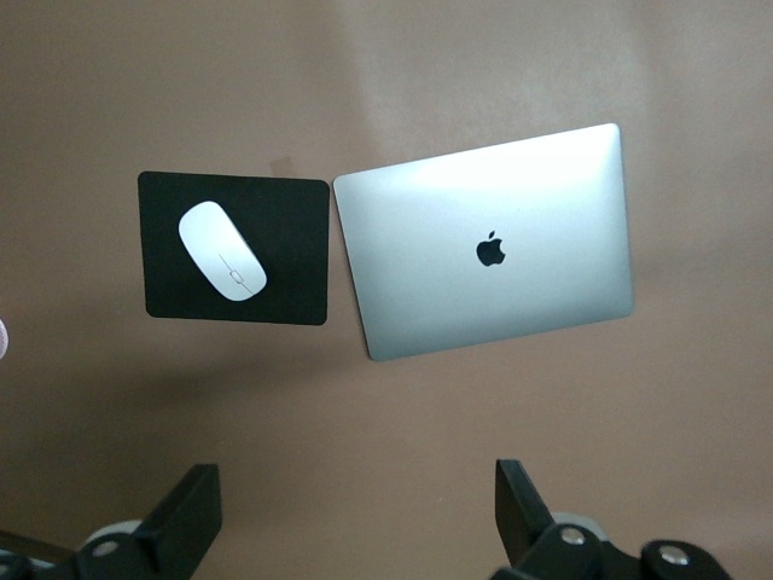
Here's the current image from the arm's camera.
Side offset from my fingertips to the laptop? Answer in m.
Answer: right: 0.126
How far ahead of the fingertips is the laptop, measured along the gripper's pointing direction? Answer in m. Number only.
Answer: 0.352
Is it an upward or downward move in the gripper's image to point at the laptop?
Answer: up
